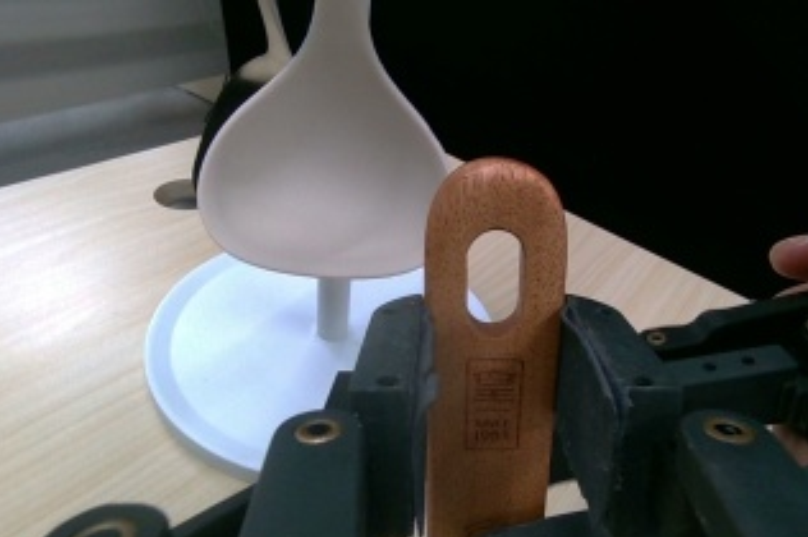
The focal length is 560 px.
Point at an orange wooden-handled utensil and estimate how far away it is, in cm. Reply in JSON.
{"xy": [494, 356], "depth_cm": 9.3}
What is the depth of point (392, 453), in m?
0.070
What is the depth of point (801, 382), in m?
0.137
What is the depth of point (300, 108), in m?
0.198
